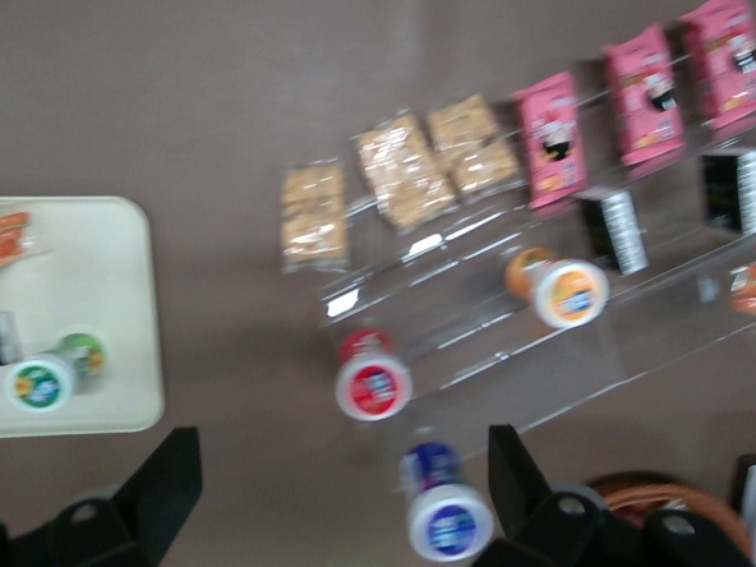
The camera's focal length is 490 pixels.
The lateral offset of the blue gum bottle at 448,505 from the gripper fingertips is 0.059 m to the right.
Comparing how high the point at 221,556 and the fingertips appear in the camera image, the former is lower.
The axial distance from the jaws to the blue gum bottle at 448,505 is 0.187 m.
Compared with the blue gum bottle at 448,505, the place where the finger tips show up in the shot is higher.
